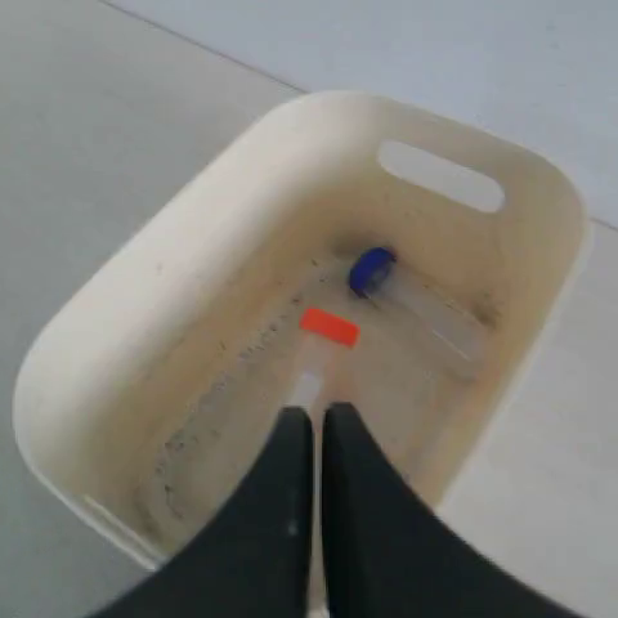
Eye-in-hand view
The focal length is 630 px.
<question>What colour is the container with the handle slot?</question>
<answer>Cream or off-white</answer>
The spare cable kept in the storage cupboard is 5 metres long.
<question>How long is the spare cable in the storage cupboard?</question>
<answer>The spare cable is 5 metres long.</answer>
<question>How far off is the blue cap at column 371, row 269 from whoever took this picture? Use cm. Leave out the unit.</question>
<answer>41.2</answer>
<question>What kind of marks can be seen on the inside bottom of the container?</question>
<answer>There are small dark specks and smudges, mostly around the edges of the bottom.</answer>
<question>The blue cap at column 371, row 269: how wide? Use cm. Leave out the unit.</question>
<answer>2.3</answer>
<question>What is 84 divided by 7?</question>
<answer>Twelve</answer>
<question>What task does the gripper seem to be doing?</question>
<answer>Reaching in to pick up a capped tube</answer>
<question>What is the longest dimension of the blue cap at column 371, row 269? Use cm. Leave out the unit.</question>
<answer>3.6</answer>
